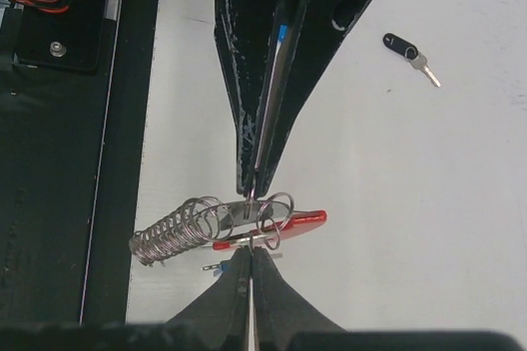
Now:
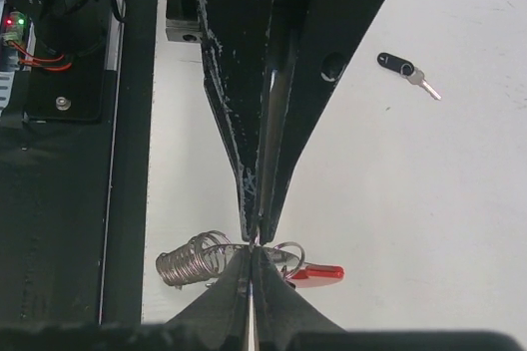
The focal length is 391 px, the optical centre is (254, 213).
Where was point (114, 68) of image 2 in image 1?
[113, 17]
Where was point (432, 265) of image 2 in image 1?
[417, 249]
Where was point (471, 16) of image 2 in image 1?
[477, 6]
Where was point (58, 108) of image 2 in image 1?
[52, 53]
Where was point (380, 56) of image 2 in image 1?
[386, 36]
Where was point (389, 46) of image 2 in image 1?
[395, 27]
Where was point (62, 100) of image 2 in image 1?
[57, 45]
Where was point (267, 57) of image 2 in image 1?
moved
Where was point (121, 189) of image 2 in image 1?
[114, 147]
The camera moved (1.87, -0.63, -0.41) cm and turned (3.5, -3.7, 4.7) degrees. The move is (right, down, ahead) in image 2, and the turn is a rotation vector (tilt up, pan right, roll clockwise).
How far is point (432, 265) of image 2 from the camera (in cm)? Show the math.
In image 1: (417, 249)
Lens distortion: small
Without the rotation = (417, 249) rotated by (-3.5, 3.7, -4.7) degrees = (452, 260)
Disparity in x = 452 - 432 = 20 px
Pixels from centre = 452 - 254 = 198 px
Depth = (focal length * move right - pixels from centre * move ahead) / disparity = (391 * 1.87 - 198 * (-0.41)) / 20 = (731.17 - (-81.18)) / 20 = 812.35 / 20 = 40.6 cm
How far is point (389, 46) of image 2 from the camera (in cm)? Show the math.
In image 1: (395, 27)
Lens distortion: small
Without the rotation = (395, 27) rotated by (-3.5, 3.7, -4.7) degrees = (405, 40)
Disparity in x = 405 - 389 = 16 px
Pixels from centre = 405 - 254 = 151 px
Depth = (focal length * move right - pixels from centre * move ahead) / disparity = (391 * 1.87 - 151 * (-0.41)) / 16 = (731.17 - (-61.91)) / 16 = 793.08 / 16 = 49.6 cm
